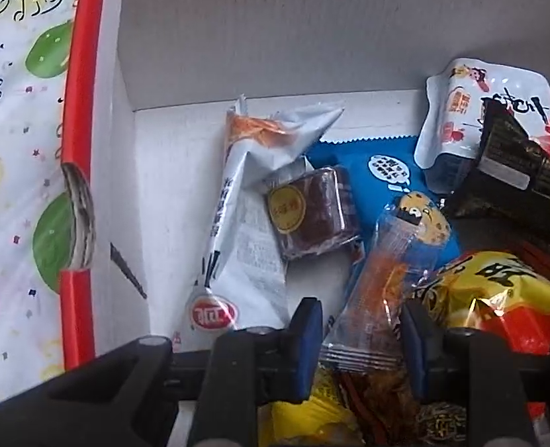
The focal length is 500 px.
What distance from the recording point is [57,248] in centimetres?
21.7

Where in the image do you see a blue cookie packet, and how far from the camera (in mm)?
(375, 167), 212 mm

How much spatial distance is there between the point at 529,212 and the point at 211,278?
0.415 feet

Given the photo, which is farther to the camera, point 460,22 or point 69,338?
point 460,22

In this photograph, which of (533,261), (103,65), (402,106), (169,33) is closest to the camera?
(103,65)

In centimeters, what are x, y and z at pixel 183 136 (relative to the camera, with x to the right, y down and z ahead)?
(-4.7, -4.3, 24.4)

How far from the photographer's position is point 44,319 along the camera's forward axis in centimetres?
20.4

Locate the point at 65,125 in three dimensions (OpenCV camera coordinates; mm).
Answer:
(-57, -25, 123)

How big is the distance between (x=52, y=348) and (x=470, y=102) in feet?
0.754

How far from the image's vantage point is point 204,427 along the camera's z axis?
0.070 m

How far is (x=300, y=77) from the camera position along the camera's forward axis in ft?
0.799

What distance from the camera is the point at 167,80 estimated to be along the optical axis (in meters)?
0.229

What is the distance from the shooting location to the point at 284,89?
252 millimetres

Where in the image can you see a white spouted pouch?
(482, 115)

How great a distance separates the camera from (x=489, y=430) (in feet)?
0.206

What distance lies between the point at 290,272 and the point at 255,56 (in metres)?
0.102

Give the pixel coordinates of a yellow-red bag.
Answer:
(509,294)

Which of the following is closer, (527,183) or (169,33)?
(527,183)

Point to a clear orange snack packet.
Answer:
[375,294]

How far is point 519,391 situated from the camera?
0.071m

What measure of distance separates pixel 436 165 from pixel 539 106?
0.220ft

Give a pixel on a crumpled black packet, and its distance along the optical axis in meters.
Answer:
[520, 153], 0.183 meters
